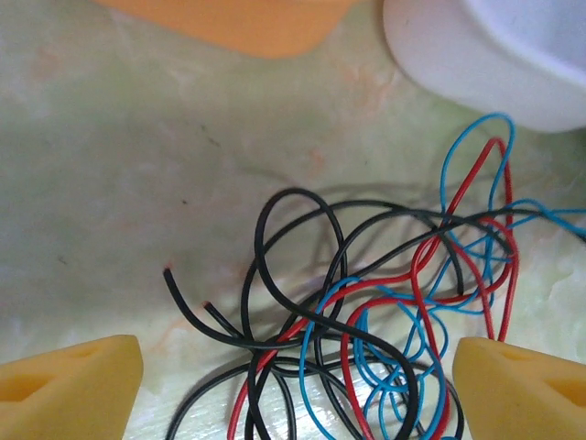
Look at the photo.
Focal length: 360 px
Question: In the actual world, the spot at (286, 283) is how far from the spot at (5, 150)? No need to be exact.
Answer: 0.13 m or so.

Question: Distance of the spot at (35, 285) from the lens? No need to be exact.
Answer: 0.14 m.

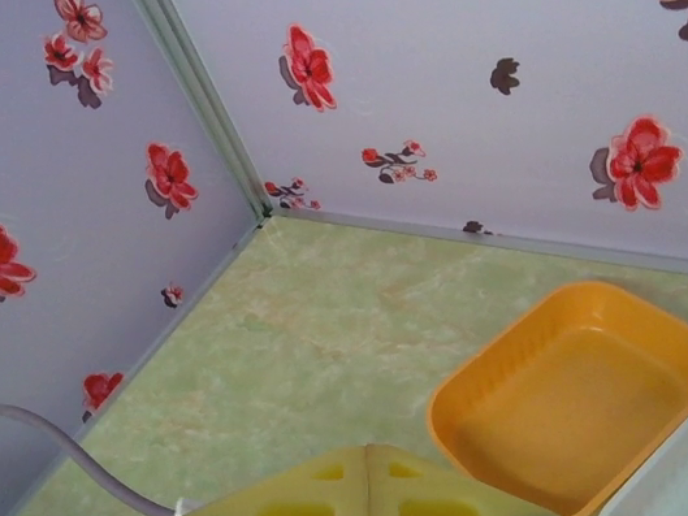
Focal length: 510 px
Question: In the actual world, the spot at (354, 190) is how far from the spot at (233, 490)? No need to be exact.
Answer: 0.46 m or so.

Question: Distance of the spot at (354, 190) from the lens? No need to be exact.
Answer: 0.80 m.

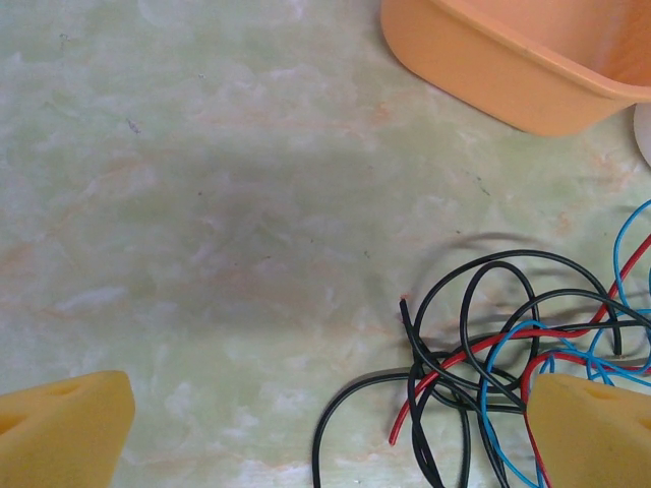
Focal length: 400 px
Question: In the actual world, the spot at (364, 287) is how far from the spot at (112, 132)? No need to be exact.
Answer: 0.15 m or so.

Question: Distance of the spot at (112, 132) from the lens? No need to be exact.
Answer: 0.20 m.

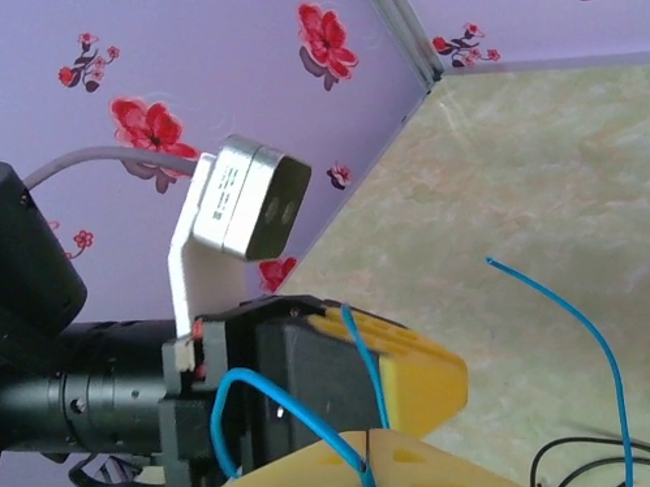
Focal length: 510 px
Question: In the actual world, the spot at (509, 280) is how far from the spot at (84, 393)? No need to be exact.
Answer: 0.37 m or so.

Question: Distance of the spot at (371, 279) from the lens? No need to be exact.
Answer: 0.57 m.

